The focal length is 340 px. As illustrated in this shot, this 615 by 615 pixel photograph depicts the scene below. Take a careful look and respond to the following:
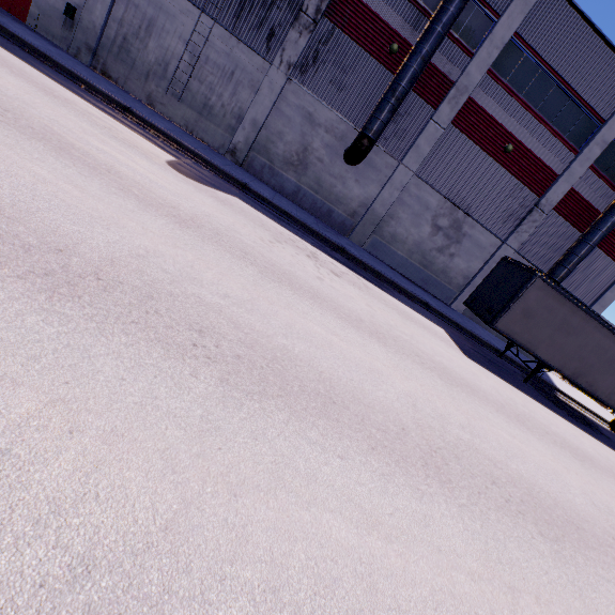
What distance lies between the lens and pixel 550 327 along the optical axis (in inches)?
550

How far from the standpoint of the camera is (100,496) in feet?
7.03

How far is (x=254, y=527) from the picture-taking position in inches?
99.6

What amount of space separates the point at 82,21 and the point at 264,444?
21.1 meters

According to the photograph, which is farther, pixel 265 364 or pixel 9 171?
pixel 9 171

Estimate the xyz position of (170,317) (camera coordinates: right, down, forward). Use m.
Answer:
(-1.60, 0.11, 4.06)

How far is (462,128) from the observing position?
17.7 m

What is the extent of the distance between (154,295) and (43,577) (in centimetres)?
295

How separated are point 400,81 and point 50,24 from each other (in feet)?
53.0

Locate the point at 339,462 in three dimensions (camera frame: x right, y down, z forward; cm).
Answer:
(35, 164, 364)

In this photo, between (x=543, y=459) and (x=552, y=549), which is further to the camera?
(x=543, y=459)

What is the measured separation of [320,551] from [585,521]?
637 cm

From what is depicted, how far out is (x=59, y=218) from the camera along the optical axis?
4438 millimetres

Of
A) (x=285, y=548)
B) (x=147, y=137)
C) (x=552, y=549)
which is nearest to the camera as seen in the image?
(x=285, y=548)

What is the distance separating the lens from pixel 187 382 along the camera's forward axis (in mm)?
3350

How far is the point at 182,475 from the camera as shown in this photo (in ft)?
8.37

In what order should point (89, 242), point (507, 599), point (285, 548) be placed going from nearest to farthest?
point (285, 548)
point (507, 599)
point (89, 242)

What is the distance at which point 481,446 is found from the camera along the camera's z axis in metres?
6.24

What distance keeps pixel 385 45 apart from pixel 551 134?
10077mm

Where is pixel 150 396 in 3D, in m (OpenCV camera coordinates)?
(-1.33, 0.75, 2.97)

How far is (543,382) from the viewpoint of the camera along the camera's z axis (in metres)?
18.6

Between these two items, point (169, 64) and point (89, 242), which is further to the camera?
point (169, 64)

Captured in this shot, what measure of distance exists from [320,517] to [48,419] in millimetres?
2180
